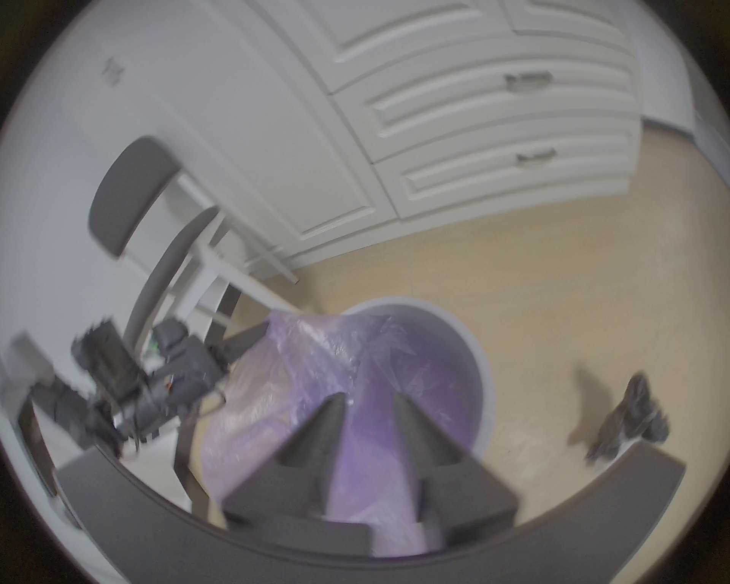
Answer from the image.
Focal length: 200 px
Input: As seen in the photo, which lies farther from the camera: the spot at pixel [442, 159] or the spot at pixel [525, 359]?
Output: the spot at pixel [442, 159]
Input: What is the depth value of the spot at pixel [245, 287]?
Output: 34.2 cm
Input: depth of the spot at pixel [332, 271]
Output: 72.4 cm
